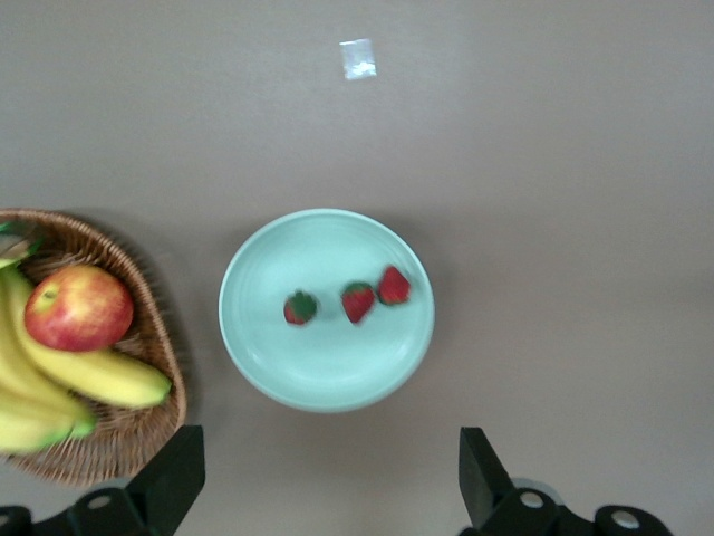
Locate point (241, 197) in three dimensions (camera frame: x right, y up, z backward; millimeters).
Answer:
(-108, 69, -391)

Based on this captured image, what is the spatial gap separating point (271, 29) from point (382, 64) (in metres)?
0.095

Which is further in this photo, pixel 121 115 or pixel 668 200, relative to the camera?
pixel 668 200

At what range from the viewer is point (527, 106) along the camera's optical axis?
37.9 cm

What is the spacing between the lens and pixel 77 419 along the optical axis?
0.381m

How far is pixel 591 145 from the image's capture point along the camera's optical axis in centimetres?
39.0

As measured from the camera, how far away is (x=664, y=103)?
38.3cm

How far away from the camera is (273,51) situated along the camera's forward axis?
1.176 feet

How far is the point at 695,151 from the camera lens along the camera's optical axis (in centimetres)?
39.5

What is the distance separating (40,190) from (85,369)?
163 mm

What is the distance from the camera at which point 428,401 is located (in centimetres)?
45.8

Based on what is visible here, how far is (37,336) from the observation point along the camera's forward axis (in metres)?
0.339

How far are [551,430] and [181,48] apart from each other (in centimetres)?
52.3

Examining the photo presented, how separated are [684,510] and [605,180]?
41.9 centimetres

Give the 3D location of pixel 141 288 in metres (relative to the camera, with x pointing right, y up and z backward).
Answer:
(-0.190, -0.014, -0.373)

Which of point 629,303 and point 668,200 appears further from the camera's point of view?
point 629,303

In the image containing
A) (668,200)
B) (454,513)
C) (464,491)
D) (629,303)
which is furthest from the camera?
(454,513)

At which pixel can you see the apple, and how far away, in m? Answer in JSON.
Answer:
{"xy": [79, 308], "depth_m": 0.337}
